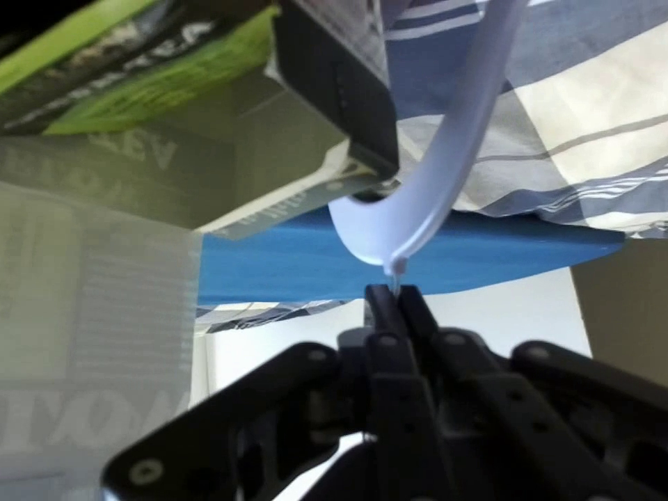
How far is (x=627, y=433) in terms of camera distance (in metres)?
0.11

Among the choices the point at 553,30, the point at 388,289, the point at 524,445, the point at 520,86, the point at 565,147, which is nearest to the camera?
the point at 524,445

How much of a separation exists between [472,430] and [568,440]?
0.02m

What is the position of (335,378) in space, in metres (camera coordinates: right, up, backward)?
(0.000, -0.030, -0.118)

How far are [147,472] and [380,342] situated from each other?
63 millimetres

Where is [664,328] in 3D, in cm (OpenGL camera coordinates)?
(97.2, -23.1, -157.1)

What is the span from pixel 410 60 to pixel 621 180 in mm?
280

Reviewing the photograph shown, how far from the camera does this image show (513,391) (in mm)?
101

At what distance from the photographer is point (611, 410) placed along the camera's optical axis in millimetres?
108

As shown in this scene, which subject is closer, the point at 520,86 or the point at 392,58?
the point at 392,58

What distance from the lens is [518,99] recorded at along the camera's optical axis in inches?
11.59

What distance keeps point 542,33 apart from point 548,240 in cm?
37.0

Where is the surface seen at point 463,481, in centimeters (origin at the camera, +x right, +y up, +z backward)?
(2.1, -3.8, -8.5)

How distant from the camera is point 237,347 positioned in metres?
1.25

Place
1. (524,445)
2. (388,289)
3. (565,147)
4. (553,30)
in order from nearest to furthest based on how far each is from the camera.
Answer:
(524,445), (388,289), (553,30), (565,147)

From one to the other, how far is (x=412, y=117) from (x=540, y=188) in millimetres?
182

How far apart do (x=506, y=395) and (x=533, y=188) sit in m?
0.36

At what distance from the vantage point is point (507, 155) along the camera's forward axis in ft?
1.19

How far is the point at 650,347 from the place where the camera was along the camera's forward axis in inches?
61.89

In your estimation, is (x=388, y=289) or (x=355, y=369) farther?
(x=388, y=289)

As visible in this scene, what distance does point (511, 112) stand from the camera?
0.31m

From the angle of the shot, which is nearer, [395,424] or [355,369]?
[395,424]

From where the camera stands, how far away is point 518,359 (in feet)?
0.40
